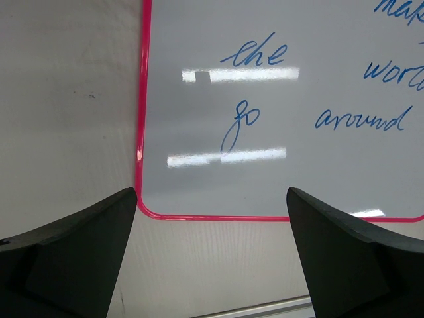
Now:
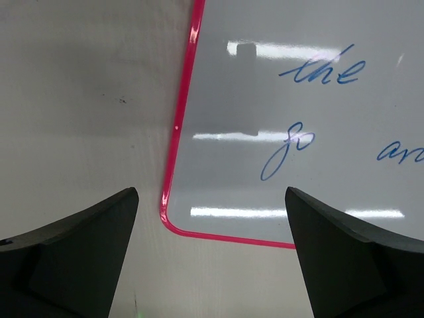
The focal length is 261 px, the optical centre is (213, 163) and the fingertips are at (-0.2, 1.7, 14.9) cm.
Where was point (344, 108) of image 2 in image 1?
[279, 85]
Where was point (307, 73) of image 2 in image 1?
[242, 58]
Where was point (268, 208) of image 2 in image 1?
[234, 183]
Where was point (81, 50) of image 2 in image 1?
[52, 54]
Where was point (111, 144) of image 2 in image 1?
[85, 137]
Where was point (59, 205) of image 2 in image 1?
[40, 203]
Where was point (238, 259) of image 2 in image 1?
[215, 239]
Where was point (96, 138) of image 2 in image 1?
[70, 132]
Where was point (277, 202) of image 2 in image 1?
[240, 176]
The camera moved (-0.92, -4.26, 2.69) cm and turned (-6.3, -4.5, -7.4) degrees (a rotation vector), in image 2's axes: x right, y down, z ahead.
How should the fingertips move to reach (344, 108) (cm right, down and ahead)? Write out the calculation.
Same point in image 1: (279, 85)
Lens distortion: small
With the camera's turn undone = (279, 85) rotated by (6.3, 4.5, 7.4) degrees = (316, 61)
Shift in y = 61 - 108 = -47 px
Pixels from centre = 61 - 163 = -102 px
Depth = (focal length * move down - pixels from centre * move ahead) / shift = (261 * (-4.26) - (-102) * 2.69) / (-47) = (-1111.86 - (-274.38)) / (-47) = -837.48 / (-47) = 17.8 cm
Right of the camera: about 9.1 cm
Down from the camera: about -3.8 cm
Offset = (right, down, depth) - fingertips = (9.1, -3.8, 17.8) - (-0.2, 1.7, 14.9) = (9.3, -5.5, 2.9) cm
Between the fingers? no
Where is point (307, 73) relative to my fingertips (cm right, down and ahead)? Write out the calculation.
Same point in image 1: (242, 58)
Lens distortion: small
With the camera's turn undone = (242, 58) rotated by (6.3, 4.5, 7.4) degrees = (281, 28)
Shift in y = 28 - 73 = -45 px
Pixels from centre = 28 - 163 = -135 px
Depth = (focal length * move down - pixels from centre * move ahead) / shift = (261 * (-4.26) - (-135) * 2.69) / (-45) = (-1111.86 - (-363.15)) / (-45) = -748.71 / (-45) = 16.6 cm
Right of the camera = (x - centre x) * depth / focal length = (307 - 213) * 16.6 / 261 = 6.0 cm
Down from the camera = (y - centre y) * depth / focal length = (73 - 163) * 16.6 / 261 = -5.7 cm
Offset = (right, down, depth) - fingertips = (6.0, -5.7, 16.6) - (-0.2, 1.7, 14.9) = (6.2, -7.4, 1.7) cm
Between the fingers? no
